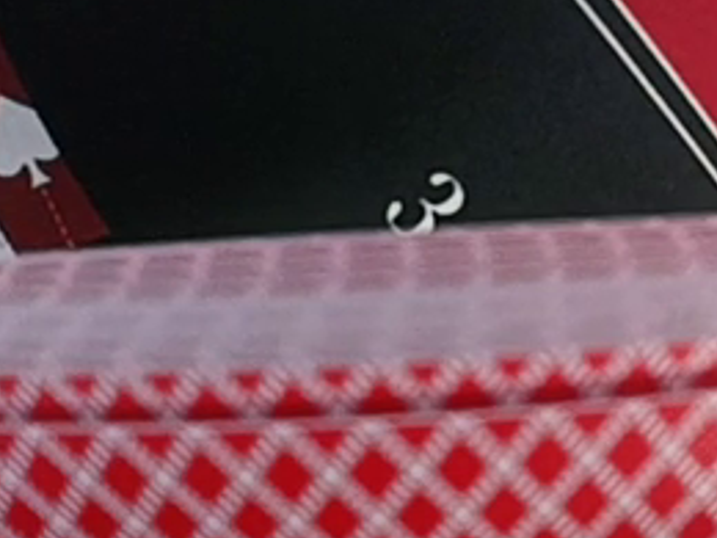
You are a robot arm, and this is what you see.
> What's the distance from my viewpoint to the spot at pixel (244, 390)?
40 millimetres
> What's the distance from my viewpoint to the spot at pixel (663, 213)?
169 millimetres
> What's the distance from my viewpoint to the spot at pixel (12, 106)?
146 millimetres
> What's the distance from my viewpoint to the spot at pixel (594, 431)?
40 millimetres
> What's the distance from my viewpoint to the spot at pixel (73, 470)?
42 millimetres
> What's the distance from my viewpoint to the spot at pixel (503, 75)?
154 millimetres
